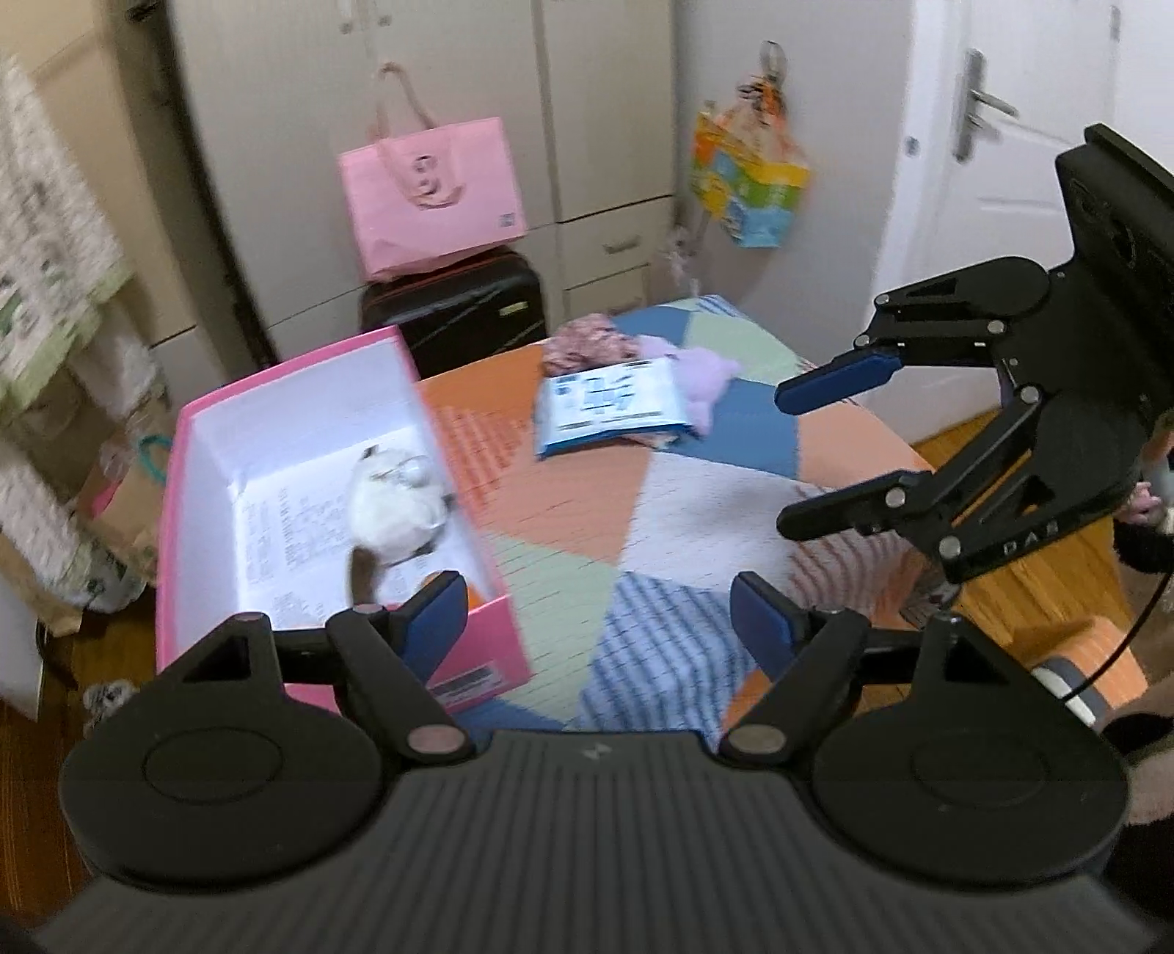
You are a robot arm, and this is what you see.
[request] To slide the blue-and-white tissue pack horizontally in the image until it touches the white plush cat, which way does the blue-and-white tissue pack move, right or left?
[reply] left
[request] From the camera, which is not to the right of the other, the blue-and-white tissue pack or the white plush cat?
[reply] the white plush cat
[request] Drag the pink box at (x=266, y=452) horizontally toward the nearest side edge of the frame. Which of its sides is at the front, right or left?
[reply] left
